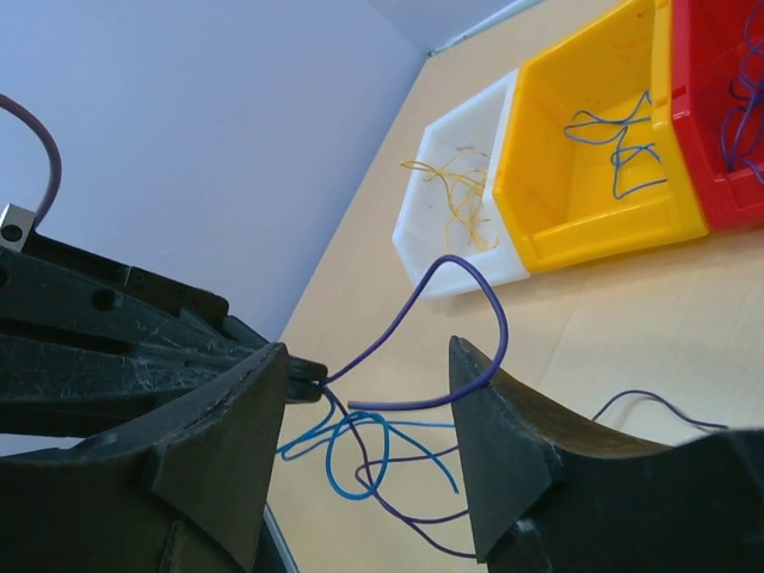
[request] On which side, left or right, of the fingers is the red bin seen at (709, 50)?
[reply] right
[request] What's the fingertip-to-target distance if the target is the yellow bin seen at (574, 203)?
[reply] 28.9cm
[request] Left/right offset of the white bin seen at (473, 125) with respect to the end effector?
[reply] 9.2cm right
[request] remaining fingertip advance to the white bin seen at (473, 125)?
[reply] 32.9cm
